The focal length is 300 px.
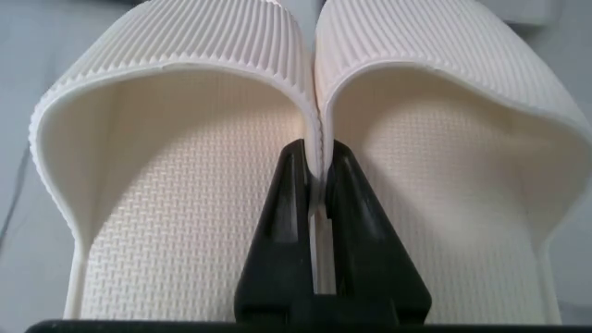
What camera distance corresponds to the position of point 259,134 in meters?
0.17

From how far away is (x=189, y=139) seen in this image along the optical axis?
17.4 cm

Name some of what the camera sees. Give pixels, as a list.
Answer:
- white slippers [185, 185]

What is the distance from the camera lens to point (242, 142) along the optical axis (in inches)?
6.93

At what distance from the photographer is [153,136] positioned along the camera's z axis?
170 mm

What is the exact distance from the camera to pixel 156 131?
0.17 meters

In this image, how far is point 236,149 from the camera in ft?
0.57

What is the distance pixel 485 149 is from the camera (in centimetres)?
16.1
